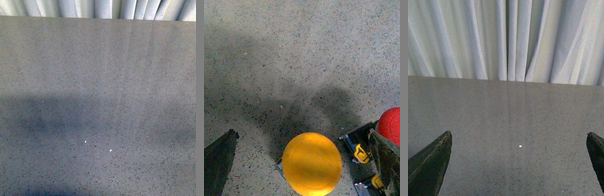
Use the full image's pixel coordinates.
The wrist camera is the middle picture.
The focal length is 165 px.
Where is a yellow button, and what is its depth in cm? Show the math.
Location: (311, 163)
Edges: (289, 141), (334, 187)
Span in the image = sqrt((334 - 289)**2 + (187 - 141)**2) = 64 px
Physical span ~ 3.7 cm
Depth = focal length * physical span / span in the image = 165 * 3.7 / 64 = 9.5 cm
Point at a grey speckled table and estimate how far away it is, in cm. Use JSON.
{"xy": [278, 53], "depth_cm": 22.0}
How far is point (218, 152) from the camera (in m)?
0.078
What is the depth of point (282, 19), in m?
0.245
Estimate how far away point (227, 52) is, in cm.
21.5
